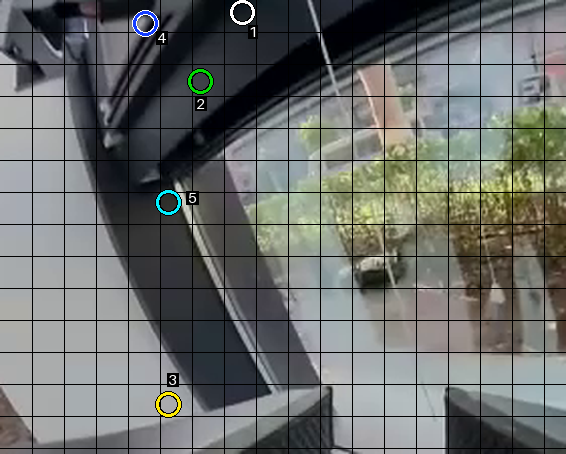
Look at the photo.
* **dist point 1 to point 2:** 7.7cm
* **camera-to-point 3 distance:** 50.5cm
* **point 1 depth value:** 19.8cm
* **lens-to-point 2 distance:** 26.0cm
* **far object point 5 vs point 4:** point 5
